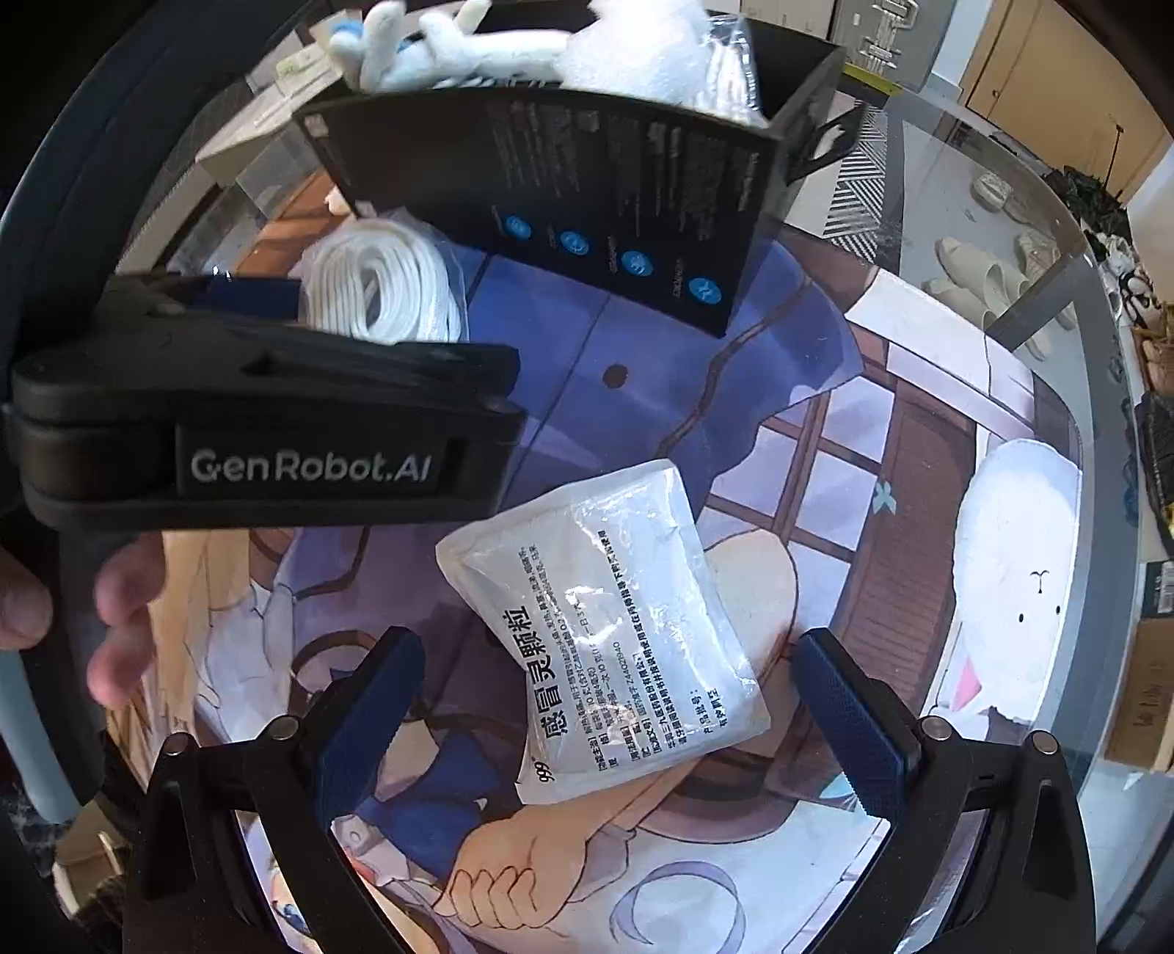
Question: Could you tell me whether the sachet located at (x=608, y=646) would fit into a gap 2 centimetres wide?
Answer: No.

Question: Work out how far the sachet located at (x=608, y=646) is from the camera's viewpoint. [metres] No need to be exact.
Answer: ~0.11 metres.

